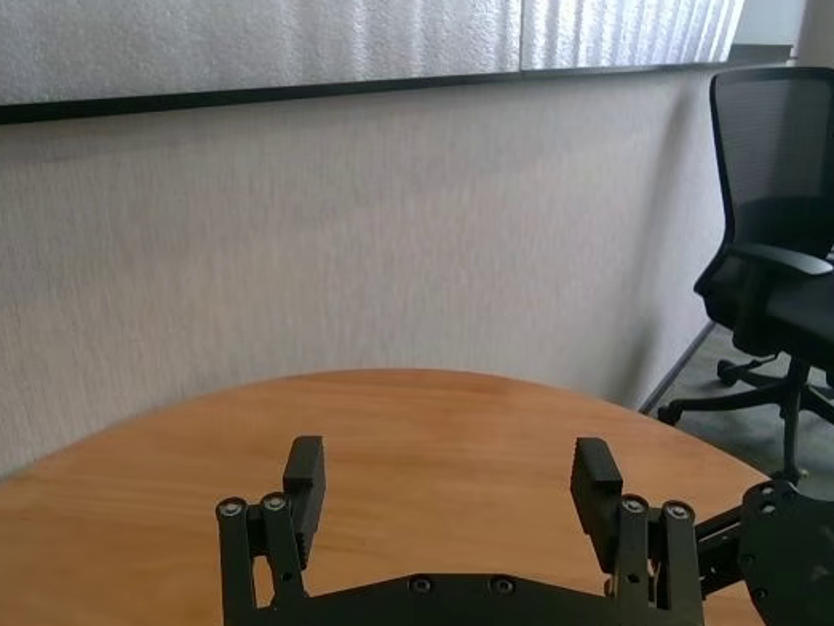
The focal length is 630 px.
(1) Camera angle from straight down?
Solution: 66°
